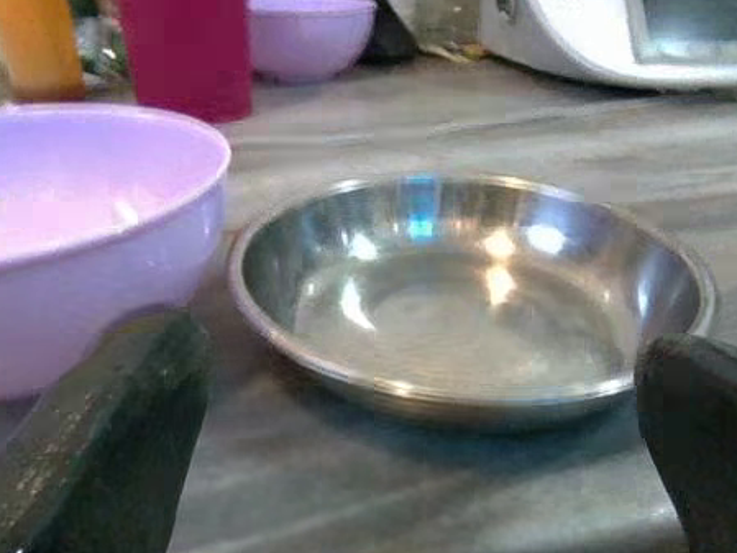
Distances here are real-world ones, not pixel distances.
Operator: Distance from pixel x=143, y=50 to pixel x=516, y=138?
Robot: 259 mm.
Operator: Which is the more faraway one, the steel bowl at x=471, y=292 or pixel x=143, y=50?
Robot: Pixel x=143, y=50.
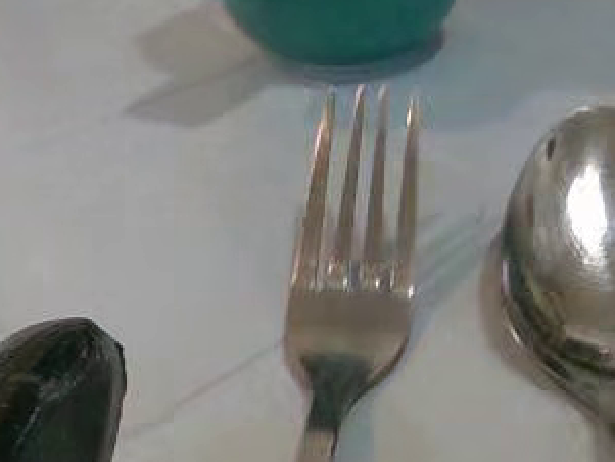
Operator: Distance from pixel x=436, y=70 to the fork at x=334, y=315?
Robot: 125 mm.
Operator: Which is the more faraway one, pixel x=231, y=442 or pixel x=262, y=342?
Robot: Pixel x=262, y=342.
